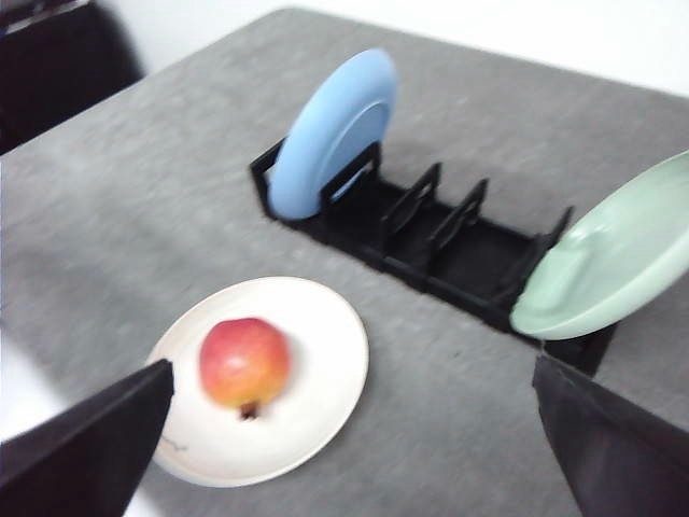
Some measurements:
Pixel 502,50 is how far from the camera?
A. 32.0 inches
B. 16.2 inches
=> A
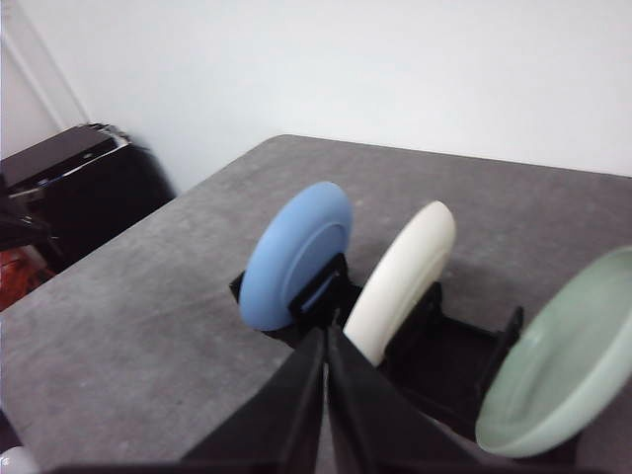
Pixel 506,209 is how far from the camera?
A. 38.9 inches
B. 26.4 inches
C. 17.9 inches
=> B
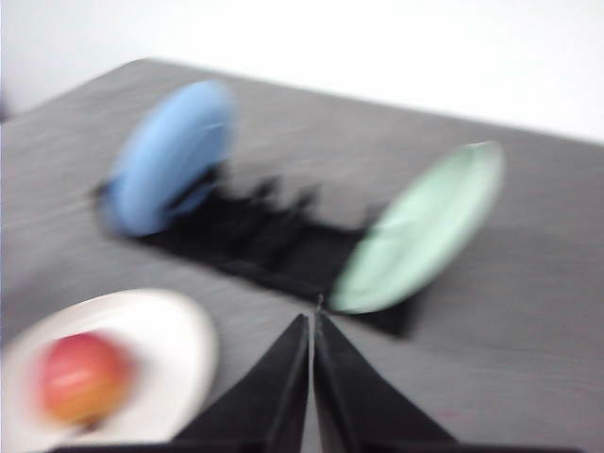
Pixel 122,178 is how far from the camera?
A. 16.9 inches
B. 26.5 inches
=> A
